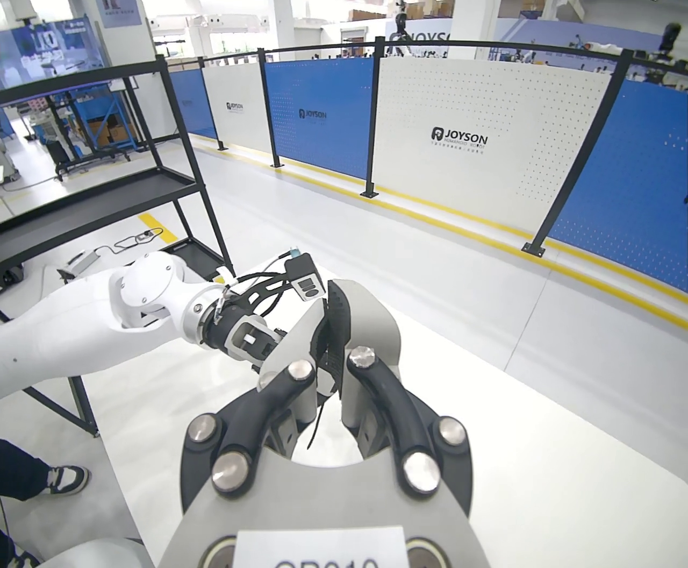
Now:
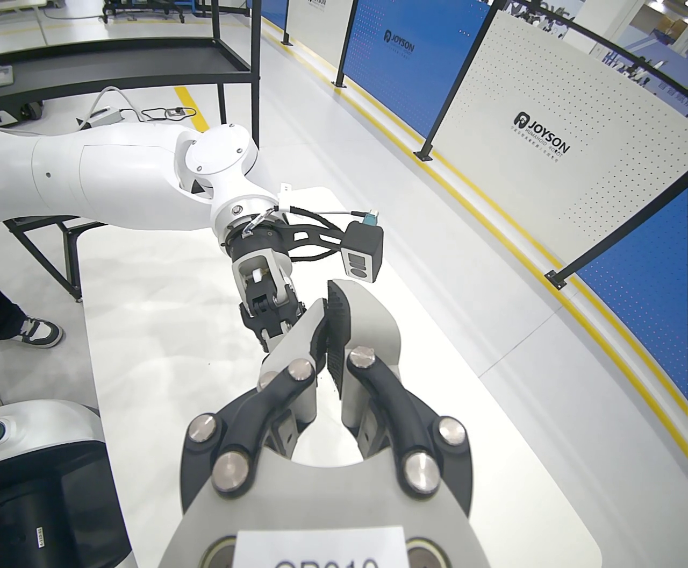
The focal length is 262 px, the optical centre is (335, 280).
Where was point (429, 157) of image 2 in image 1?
[374, 193]
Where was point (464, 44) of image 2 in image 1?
[365, 96]
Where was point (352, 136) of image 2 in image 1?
[305, 200]
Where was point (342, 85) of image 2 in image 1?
[280, 164]
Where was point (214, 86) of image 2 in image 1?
[170, 203]
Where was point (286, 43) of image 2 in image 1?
[222, 148]
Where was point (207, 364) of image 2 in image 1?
hidden
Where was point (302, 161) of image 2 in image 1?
[268, 237]
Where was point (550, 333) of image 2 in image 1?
[552, 299]
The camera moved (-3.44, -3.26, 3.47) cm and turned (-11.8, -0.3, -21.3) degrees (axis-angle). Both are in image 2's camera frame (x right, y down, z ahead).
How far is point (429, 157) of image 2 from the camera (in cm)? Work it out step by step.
Match in image 1: (374, 193)
Lens distortion: small
With the camera's turn undone = (374, 193) rotated by (11.8, 0.3, 21.3) degrees = (421, 152)
Parallax in x = 421 - 429 = -8 px, too small to triangulate
Depth: about 189.4 cm
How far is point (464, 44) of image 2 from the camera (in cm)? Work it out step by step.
Match in image 1: (365, 96)
Lens distortion: too large to triangulate
Depth: about 144.3 cm
